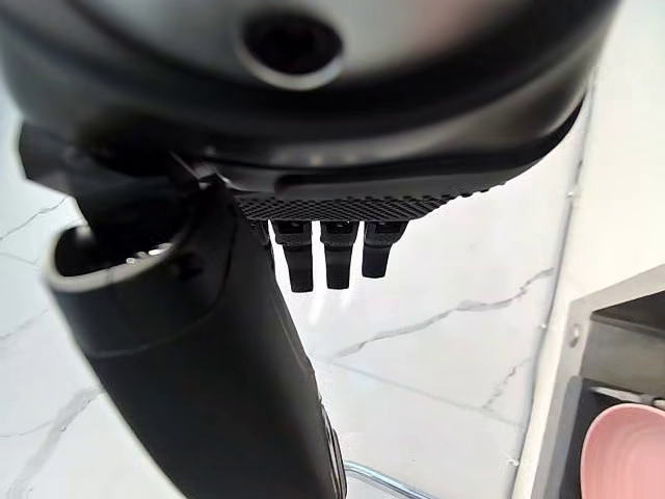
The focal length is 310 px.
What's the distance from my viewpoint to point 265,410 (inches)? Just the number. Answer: 2.6
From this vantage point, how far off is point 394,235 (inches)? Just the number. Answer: 5.7
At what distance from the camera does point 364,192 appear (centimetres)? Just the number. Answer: 7.6
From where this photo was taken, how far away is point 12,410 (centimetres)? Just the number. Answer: 53.5
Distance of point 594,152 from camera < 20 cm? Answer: No
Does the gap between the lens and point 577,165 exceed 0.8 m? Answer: No
